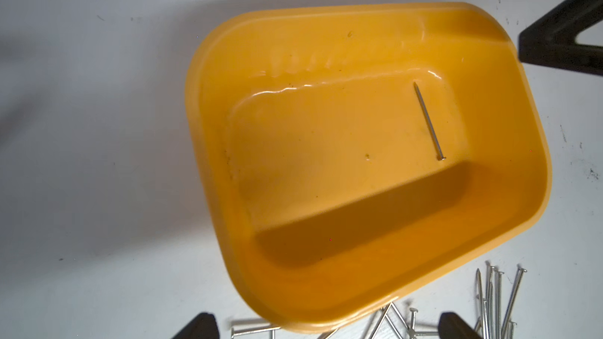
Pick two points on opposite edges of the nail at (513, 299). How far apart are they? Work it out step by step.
Physical size: about 6.7 cm
Endpoints: (503, 336), (522, 268)
Size in the image = sqrt((522 - 503)^2 + (336 - 268)^2) = 71 px
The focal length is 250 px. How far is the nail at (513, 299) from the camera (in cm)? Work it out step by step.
Depth = focal length * physical size / size in the image = 250 * 6.7 / 71 = 23.6 cm
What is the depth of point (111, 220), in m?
0.157
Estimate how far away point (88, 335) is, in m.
0.147
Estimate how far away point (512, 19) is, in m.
0.311
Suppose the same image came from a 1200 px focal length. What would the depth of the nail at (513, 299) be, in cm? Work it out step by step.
Depth = focal length * physical size / size in the image = 1200 * 6.7 / 71 = 113.2 cm
